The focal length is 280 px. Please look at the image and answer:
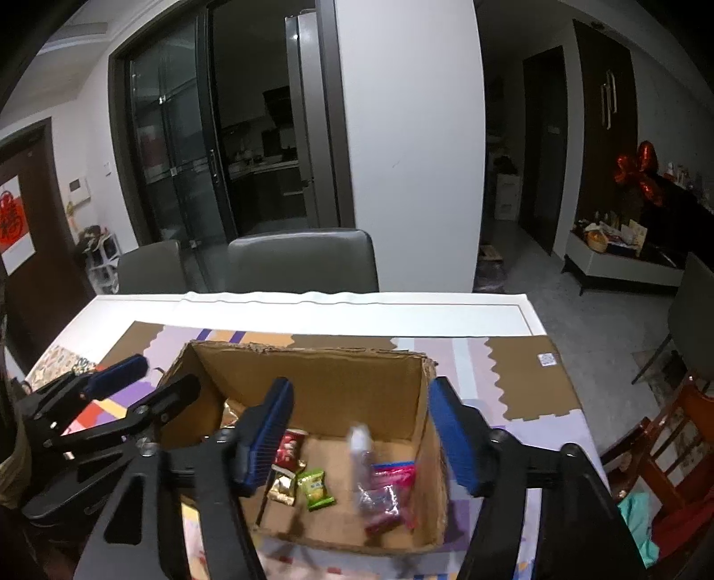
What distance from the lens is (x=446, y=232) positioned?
121.8 centimetres

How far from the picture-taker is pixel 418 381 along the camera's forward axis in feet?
0.73

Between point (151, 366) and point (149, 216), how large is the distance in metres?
1.67

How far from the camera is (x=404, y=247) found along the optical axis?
1295 mm

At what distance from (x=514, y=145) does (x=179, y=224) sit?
353.9cm

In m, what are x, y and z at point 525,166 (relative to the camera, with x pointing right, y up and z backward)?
(1.833, 1.573, -2.386)

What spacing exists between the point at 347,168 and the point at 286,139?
260.4 cm

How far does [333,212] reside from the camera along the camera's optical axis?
1.36 meters

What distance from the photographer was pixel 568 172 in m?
1.63

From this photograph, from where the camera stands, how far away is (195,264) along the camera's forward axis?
1624mm

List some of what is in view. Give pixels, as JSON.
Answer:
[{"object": "long snack bar", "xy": [364, 464]}]

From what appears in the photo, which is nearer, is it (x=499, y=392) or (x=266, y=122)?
(x=499, y=392)

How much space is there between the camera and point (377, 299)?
1.779 ft

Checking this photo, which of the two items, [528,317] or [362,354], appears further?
[528,317]

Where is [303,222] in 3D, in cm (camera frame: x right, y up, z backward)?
(-67.0, 99.1, -306.7)

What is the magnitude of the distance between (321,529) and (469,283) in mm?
1346

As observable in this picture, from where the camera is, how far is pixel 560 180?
1805 millimetres

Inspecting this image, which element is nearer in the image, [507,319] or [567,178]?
[507,319]
